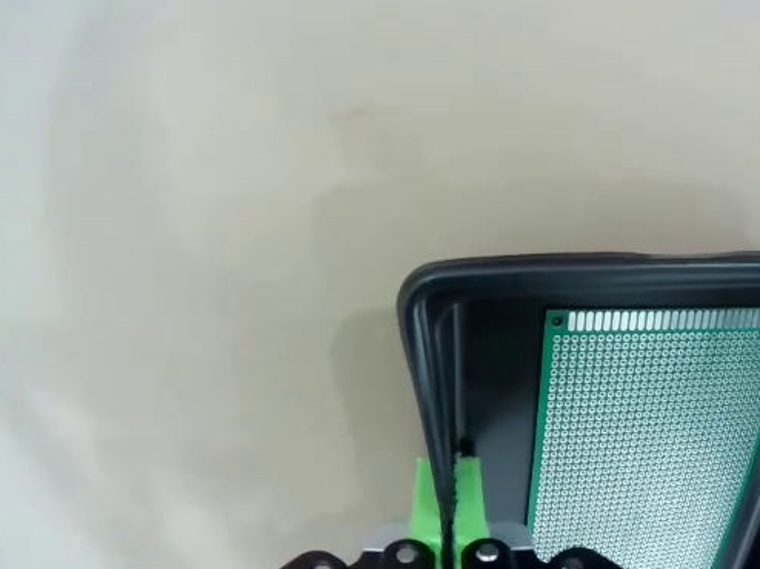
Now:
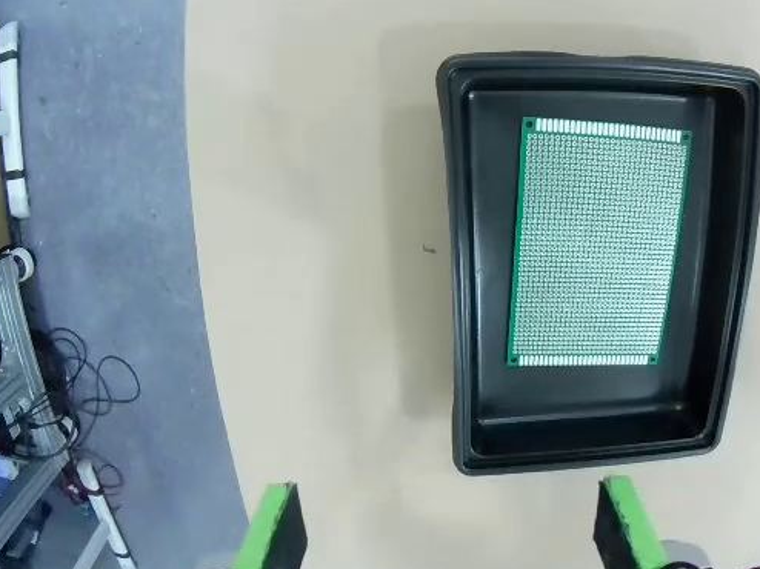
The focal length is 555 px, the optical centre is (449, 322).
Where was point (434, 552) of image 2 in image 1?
out of view
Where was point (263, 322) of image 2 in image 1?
out of view
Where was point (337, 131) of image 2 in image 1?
out of view
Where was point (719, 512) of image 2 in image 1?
out of view
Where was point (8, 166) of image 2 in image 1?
out of view
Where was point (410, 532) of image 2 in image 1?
out of view
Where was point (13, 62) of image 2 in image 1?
out of view
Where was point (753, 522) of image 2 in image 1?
out of view
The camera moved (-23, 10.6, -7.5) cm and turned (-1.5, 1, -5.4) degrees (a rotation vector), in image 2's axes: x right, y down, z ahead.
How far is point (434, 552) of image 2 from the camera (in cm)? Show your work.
Match in image 1: out of view, so can't triangulate
Depth ~ 33.1 cm
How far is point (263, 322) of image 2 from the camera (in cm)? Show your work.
Match in image 1: out of view, so can't triangulate
Depth ~ 26.3 cm
